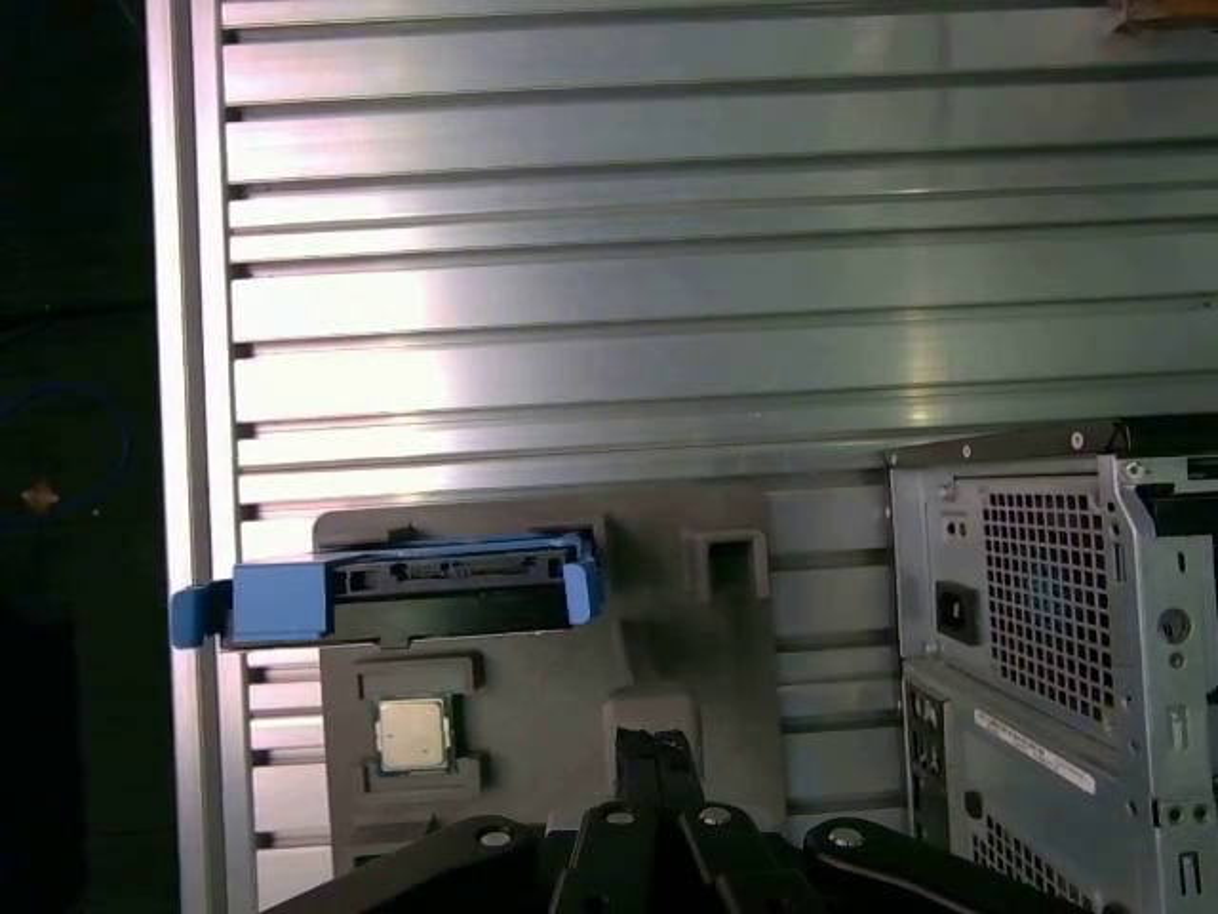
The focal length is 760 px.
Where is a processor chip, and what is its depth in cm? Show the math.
Position in the image: (413, 734)
Endpoints: (377, 737), (450, 733)
Apparent size = sqrt((450 - 377)^2 + (737 - 733)^2) = 73 px
Physical size ≈ 3.3 cm
Distance from the camera = focal length * physical size / apparent size = 760 * 3.3 / 73 = 34.4 cm
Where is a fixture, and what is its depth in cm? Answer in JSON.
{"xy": [712, 655], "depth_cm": 36.3}
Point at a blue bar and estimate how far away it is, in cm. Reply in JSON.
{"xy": [442, 581], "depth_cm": 21.4}
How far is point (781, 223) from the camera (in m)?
0.38
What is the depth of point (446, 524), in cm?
36.2
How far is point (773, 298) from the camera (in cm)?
37.5
